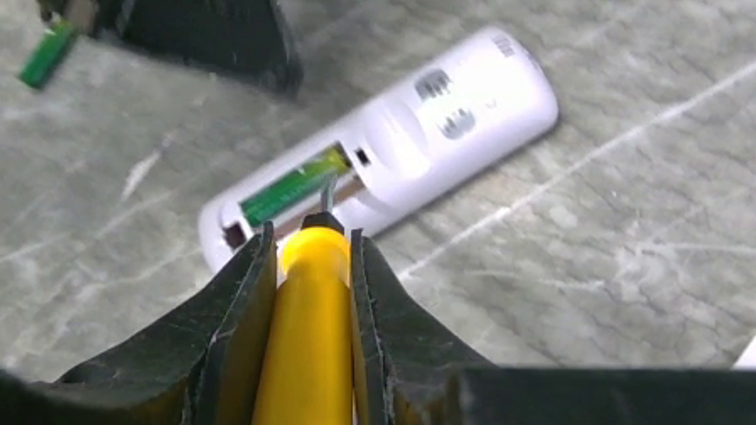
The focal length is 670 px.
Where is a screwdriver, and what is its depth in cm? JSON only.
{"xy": [302, 414], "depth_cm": 4.2}
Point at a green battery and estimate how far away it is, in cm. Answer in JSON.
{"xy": [307, 181], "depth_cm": 24.6}
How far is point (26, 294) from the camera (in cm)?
29.6
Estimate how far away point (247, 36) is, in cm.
23.6
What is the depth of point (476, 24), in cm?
26.2
